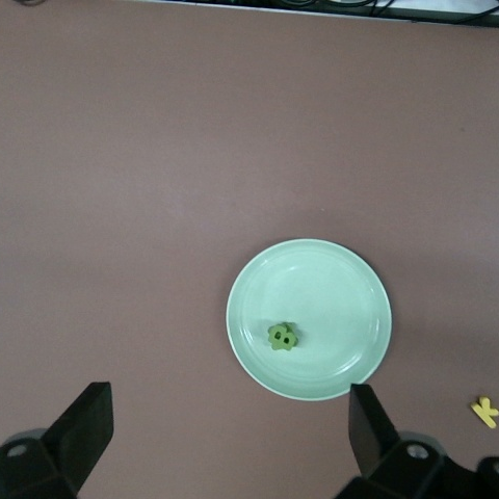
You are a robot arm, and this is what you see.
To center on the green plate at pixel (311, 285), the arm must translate right.
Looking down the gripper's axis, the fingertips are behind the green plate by 345 millimetres.
